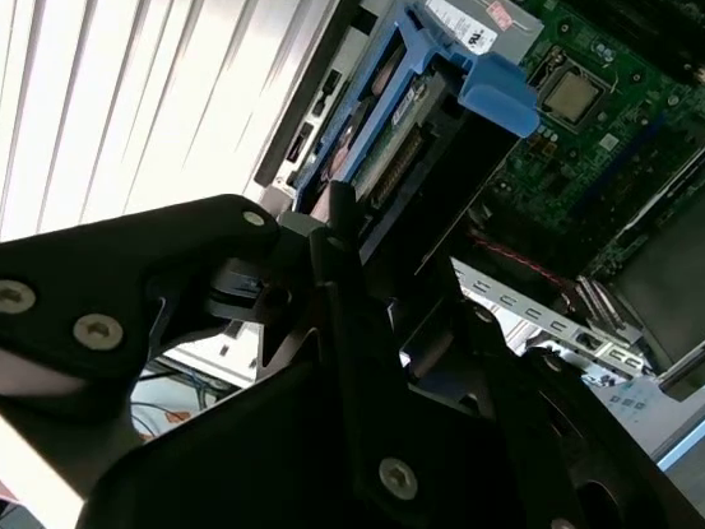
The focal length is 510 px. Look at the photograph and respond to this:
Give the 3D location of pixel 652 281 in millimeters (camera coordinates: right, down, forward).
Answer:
(273, 15, 462)

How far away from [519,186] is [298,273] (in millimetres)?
399

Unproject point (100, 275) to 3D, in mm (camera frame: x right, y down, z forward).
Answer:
(-39, 2, 77)

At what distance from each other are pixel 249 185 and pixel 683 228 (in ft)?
1.328

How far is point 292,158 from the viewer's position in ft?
1.002

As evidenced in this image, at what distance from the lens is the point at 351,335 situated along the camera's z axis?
0.087m

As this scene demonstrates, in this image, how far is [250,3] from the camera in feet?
1.354

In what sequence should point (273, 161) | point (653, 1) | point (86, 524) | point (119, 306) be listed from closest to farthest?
point (86, 524) < point (119, 306) < point (273, 161) < point (653, 1)

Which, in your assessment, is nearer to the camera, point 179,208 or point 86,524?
point 86,524

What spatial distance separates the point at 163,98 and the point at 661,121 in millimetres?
431

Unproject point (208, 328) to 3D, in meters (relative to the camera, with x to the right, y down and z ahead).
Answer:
(-0.030, 0.013, 0.104)

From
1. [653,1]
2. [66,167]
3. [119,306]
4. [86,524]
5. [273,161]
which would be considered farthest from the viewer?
[66,167]

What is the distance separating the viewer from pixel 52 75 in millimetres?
448

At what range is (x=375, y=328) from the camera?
0.093 m

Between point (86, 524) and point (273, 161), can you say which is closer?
point (86, 524)

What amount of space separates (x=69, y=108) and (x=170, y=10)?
138 mm

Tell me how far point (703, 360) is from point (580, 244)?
12.8 cm

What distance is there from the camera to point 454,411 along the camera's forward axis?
9.0 cm

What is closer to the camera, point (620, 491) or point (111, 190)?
point (620, 491)

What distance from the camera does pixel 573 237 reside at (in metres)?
0.454

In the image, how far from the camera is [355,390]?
76 millimetres

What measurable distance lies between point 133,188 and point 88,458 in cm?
48.9

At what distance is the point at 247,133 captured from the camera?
46.9 cm
